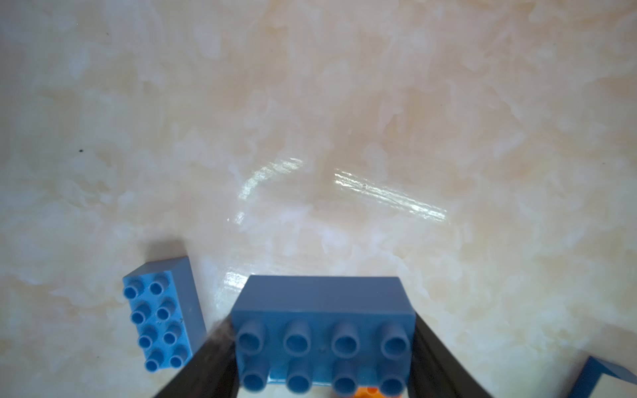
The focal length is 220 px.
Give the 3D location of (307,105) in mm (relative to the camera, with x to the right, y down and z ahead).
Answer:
(-7, -56, 149)

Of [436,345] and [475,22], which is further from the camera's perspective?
[475,22]

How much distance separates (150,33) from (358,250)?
191 millimetres

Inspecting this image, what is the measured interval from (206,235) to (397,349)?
13.6 cm

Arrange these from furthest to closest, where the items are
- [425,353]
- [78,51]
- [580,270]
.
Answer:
[580,270] > [78,51] > [425,353]

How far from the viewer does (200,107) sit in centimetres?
14.8

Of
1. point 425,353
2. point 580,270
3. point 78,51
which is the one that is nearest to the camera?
point 425,353

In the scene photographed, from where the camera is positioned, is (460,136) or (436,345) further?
(460,136)

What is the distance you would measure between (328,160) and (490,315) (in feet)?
0.547

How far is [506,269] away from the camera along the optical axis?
166mm

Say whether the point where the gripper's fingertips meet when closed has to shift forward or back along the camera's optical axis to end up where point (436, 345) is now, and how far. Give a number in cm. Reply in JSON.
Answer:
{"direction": "back", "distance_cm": 2.1}

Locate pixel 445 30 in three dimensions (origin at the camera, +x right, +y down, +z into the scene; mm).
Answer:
(83, -100, 144)

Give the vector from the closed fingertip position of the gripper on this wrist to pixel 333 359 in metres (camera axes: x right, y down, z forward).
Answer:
(0.005, 0.004, -0.016)

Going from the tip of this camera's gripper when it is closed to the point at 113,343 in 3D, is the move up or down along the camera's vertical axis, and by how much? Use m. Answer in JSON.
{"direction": "down", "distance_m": 0.054}

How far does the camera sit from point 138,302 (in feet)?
0.477

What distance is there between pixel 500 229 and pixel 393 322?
0.457ft

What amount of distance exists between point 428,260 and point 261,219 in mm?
125

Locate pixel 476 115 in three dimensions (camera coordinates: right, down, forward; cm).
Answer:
(10.8, -5.1, 15.1)

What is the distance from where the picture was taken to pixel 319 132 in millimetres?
151

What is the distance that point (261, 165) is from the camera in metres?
0.153

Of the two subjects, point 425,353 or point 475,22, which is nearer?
point 425,353

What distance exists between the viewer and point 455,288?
16.8cm

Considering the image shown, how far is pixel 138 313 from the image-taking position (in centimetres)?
14.5

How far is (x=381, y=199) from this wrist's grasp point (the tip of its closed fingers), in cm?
9.1

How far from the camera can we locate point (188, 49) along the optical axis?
143 mm

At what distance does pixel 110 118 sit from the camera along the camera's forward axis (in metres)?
0.148

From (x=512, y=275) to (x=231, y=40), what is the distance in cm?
25.1
